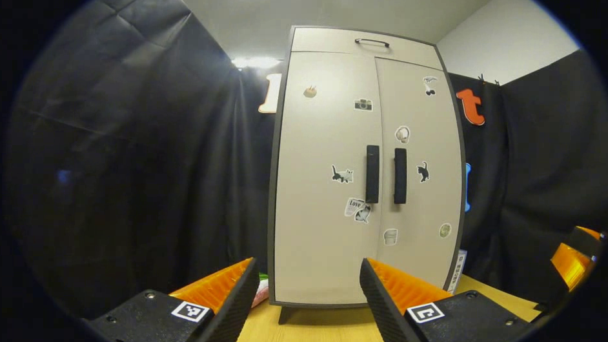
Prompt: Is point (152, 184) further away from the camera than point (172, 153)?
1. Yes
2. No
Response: 2

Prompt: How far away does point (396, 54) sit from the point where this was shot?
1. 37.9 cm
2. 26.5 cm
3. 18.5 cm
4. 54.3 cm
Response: 1

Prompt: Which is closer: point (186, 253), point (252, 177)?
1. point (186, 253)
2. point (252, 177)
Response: 1

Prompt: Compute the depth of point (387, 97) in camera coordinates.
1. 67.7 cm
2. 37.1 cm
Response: 2

